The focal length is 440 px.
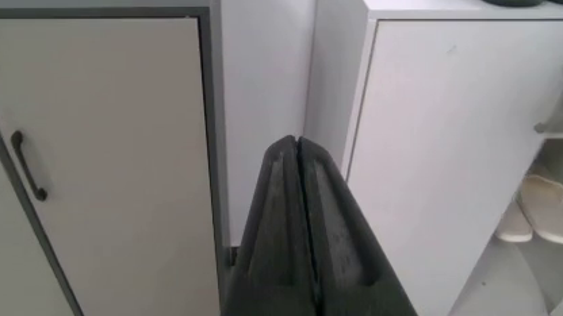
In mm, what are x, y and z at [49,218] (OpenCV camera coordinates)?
(-352, 91, 648)

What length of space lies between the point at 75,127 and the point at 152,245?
0.802ft

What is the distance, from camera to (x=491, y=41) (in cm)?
52.6

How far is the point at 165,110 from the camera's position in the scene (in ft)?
1.785

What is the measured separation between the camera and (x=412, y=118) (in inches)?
23.12

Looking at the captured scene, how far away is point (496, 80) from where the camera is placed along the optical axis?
562 mm

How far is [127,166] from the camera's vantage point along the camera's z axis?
0.597 m

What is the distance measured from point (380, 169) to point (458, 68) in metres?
0.172

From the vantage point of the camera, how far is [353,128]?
590 mm

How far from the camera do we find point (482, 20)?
509mm

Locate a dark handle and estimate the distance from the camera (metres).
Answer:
(19,141), 0.550 metres

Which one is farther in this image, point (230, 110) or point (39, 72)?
point (230, 110)

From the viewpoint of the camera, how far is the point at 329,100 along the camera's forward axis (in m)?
0.696

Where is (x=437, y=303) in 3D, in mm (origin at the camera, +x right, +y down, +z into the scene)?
(312, 294, 902)

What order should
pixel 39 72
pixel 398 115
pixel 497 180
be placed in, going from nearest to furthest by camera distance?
pixel 39 72 → pixel 398 115 → pixel 497 180

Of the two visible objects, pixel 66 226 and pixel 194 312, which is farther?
pixel 194 312

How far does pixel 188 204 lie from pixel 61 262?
26.0cm

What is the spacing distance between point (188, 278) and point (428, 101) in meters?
0.495
